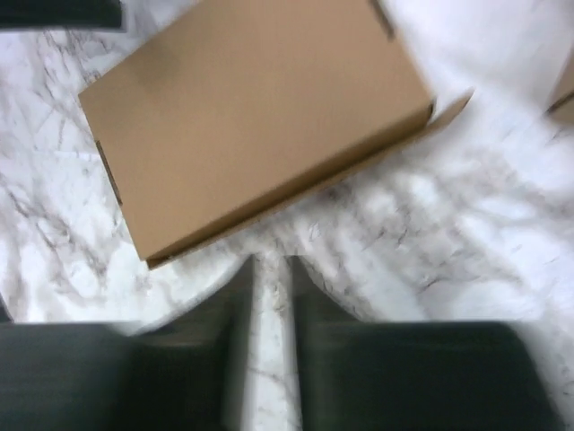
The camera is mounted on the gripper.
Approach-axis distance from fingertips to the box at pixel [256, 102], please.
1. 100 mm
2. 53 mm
1
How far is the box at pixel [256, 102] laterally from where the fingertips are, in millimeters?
Left 11 mm.
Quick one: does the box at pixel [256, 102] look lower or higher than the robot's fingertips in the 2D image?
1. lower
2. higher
2
